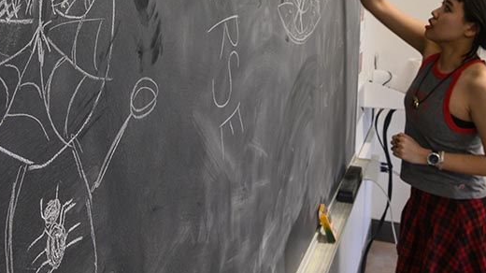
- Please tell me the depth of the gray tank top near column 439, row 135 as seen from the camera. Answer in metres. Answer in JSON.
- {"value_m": 2.114}
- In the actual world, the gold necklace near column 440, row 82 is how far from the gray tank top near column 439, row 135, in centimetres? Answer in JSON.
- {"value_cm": 17.6}
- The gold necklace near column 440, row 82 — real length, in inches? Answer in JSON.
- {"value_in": 11.0}
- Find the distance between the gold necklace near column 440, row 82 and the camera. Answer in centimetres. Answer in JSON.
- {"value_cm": 210.0}
